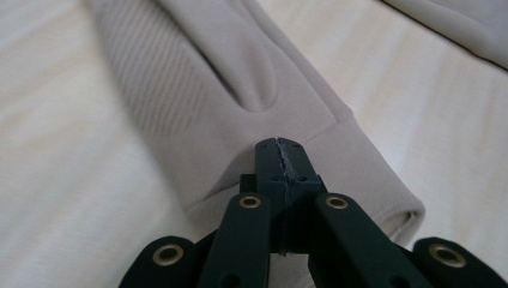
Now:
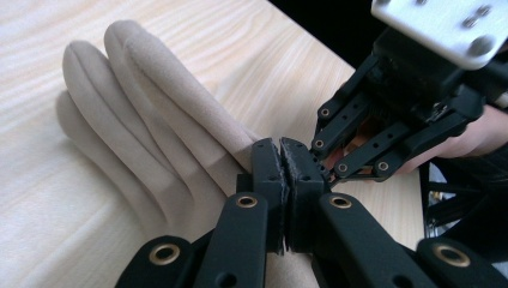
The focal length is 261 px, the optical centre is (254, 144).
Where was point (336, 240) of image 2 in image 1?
on the gripper
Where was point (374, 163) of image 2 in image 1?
moved
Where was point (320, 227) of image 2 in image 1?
on the gripper
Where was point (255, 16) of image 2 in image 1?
out of view
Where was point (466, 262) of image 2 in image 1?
on the gripper
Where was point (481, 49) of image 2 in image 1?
moved
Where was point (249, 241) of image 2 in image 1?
on the gripper
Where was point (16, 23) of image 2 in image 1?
out of view
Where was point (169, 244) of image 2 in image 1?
on the gripper
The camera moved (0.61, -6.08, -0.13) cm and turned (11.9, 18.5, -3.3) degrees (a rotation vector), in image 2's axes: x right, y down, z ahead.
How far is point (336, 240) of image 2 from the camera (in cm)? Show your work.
Same point in image 1: it moves with the camera, so can't triangulate
Depth by eye ≈ 6.1 cm
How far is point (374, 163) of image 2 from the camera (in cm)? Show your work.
Same point in image 1: it moved, so can't triangulate
Depth by eye ≈ 15.4 cm
